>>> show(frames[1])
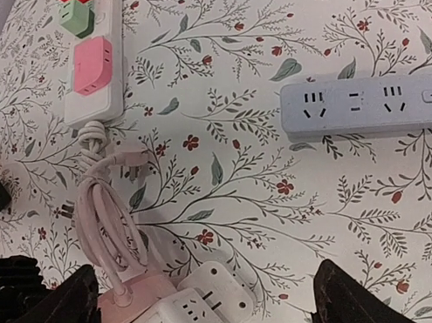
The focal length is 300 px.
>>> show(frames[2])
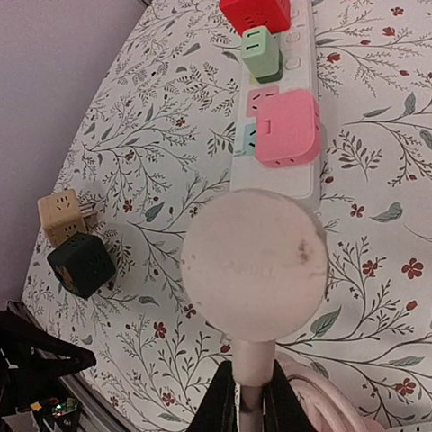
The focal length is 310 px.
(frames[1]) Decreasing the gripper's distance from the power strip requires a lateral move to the right.
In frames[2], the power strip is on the right.
